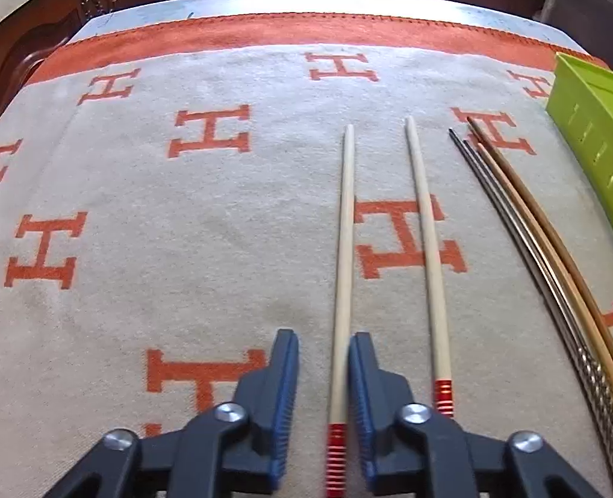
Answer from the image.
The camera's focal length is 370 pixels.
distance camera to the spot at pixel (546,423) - 0.109 metres
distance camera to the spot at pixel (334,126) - 0.200 metres
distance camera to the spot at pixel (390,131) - 0.199 metres
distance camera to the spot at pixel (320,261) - 0.151 metres
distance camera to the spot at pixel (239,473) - 0.066 metres
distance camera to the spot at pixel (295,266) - 0.150 metres
